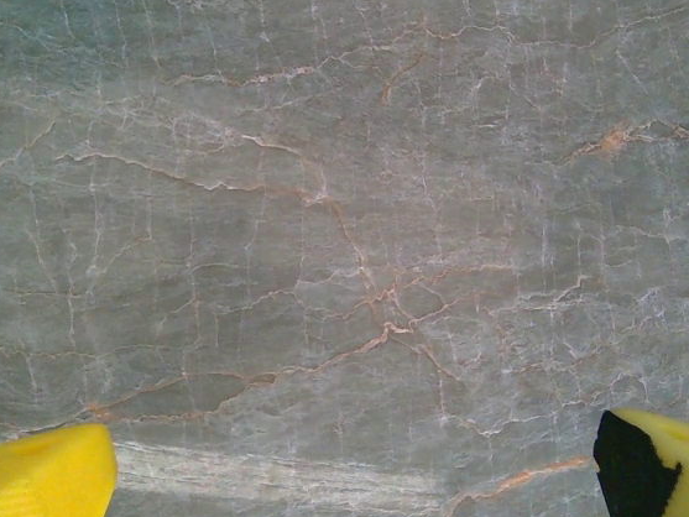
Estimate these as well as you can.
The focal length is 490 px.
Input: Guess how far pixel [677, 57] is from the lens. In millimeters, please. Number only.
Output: 254
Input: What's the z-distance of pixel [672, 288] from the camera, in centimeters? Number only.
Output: 26.3
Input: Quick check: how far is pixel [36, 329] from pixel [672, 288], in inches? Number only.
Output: 12.1
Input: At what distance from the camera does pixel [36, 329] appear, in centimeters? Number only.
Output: 18.3
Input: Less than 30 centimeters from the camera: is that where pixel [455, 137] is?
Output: Yes
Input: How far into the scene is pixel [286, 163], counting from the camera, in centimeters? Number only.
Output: 20.4
